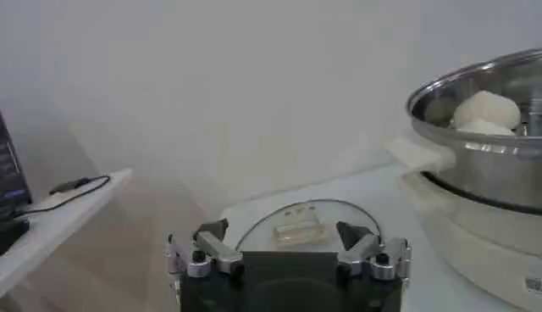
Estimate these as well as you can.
the spot at pixel (122, 181) distance from the cover at (296, 225):
37.8 cm.
far object the spot at pixel (343, 80) vs the cover at (296, 225):
The spot at pixel (343, 80).
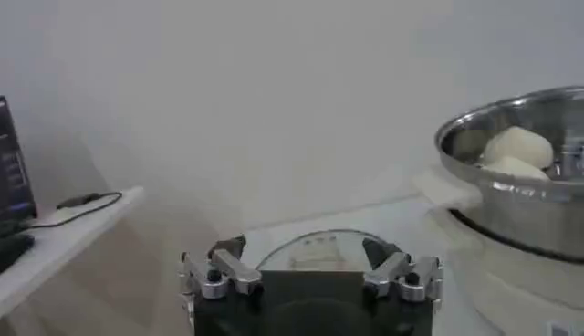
the spot at pixel (532, 112) distance from the spot at pixel (241, 131):
53.1 cm.
far object the spot at pixel (311, 204) vs the spot at pixel (363, 44):
The spot at pixel (311, 204).
